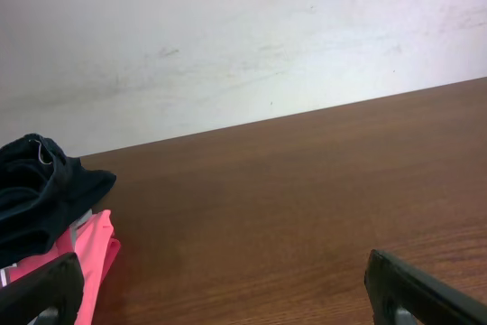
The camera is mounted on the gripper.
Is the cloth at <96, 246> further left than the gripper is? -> yes
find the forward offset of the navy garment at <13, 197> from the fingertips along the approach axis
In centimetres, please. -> 11.6
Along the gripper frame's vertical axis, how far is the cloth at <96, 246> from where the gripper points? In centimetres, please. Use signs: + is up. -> -15.4
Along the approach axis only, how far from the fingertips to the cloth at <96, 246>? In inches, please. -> 7.0
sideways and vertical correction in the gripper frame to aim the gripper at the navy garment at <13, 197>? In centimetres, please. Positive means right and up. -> -16.1, -4.9
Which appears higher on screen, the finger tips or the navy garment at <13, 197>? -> the navy garment at <13, 197>
